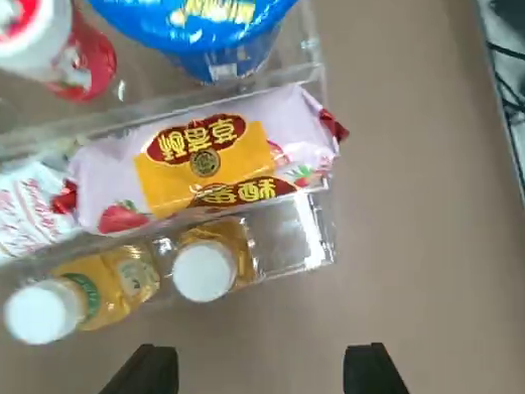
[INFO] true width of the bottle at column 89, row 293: 5.6 centimetres
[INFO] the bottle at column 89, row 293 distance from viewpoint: 28.4 centimetres
